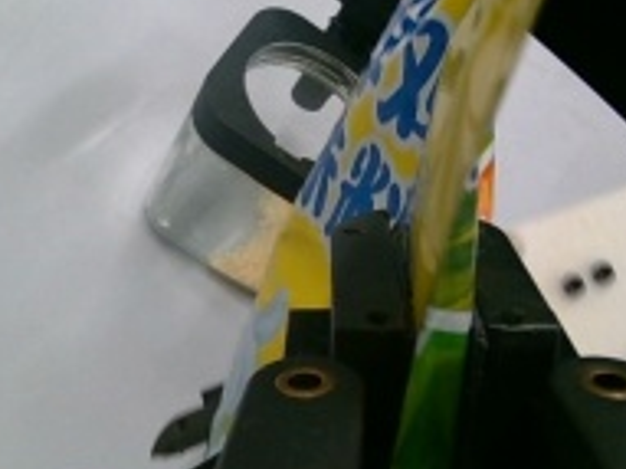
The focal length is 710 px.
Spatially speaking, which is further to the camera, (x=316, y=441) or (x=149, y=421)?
(x=149, y=421)

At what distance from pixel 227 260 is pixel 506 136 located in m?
0.23

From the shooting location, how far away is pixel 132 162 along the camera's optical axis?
0.31m

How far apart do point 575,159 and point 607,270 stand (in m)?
0.32

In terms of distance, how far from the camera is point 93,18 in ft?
1.12

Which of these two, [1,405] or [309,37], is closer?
[1,405]

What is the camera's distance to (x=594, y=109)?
1.663 ft

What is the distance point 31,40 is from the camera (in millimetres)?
321

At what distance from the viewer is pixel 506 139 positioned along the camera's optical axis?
1.457ft

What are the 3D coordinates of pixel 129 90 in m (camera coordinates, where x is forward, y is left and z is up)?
(0.332, 0.084, 0.066)

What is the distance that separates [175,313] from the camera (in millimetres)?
288

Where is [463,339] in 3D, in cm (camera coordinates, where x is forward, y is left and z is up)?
(8.1, -1.8, -1.2)

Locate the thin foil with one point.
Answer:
(417, 277)

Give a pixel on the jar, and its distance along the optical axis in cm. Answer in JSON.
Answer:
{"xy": [211, 198], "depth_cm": 29.2}

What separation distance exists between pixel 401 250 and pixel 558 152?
0.40 metres

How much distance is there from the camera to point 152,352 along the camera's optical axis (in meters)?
0.28

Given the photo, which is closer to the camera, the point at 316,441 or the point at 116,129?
the point at 316,441

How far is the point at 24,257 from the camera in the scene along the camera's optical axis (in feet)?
0.89

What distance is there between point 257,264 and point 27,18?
0.15m
